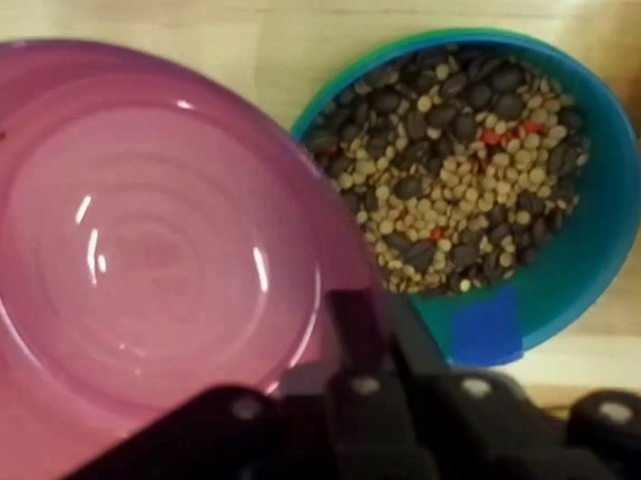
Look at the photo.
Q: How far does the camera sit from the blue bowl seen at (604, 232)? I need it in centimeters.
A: 29.2 cm
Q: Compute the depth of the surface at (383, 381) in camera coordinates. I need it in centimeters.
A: 13.0 cm
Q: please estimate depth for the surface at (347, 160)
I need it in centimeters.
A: 30.2 cm
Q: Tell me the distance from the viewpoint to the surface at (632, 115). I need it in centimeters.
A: 32.8 cm
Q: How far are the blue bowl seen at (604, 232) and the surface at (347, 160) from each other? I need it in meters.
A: 0.089 m
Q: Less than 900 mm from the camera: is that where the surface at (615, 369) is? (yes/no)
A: yes
